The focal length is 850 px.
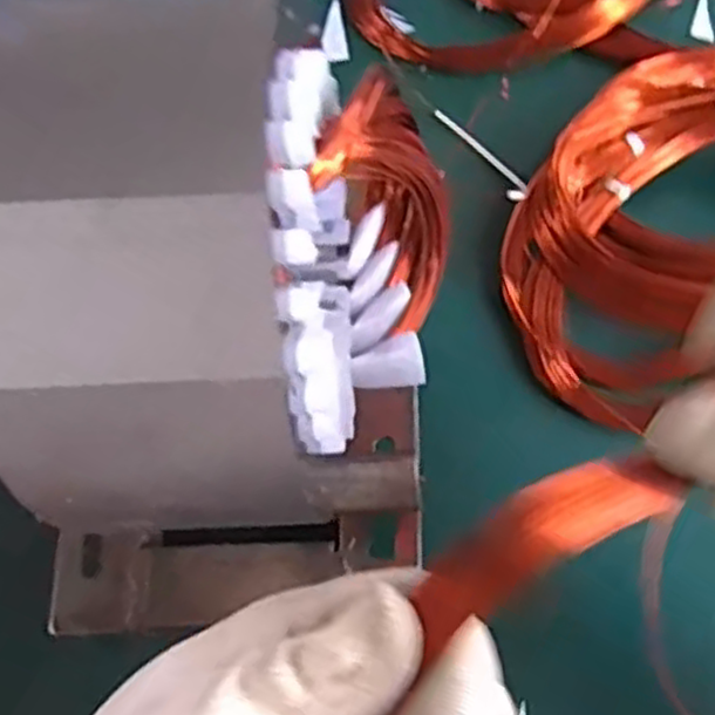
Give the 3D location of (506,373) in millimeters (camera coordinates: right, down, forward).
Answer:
(63, 7, 349)

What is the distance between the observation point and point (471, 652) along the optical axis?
16.4 cm

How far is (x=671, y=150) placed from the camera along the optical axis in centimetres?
36.4

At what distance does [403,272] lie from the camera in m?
0.305

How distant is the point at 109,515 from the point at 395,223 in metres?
0.139

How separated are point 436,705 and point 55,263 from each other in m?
0.119

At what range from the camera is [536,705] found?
0.306 m

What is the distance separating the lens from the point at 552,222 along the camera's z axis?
0.368 metres

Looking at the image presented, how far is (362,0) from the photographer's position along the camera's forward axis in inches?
17.71

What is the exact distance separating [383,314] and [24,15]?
14.2 centimetres

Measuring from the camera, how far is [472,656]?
16.4cm

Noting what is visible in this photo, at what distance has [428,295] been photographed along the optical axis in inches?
11.86

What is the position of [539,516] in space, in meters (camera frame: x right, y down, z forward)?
(0.038, 0.033, 0.171)

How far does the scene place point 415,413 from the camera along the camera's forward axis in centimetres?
32.6

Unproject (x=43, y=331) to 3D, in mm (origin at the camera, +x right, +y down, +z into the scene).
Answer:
(-66, -5, 191)
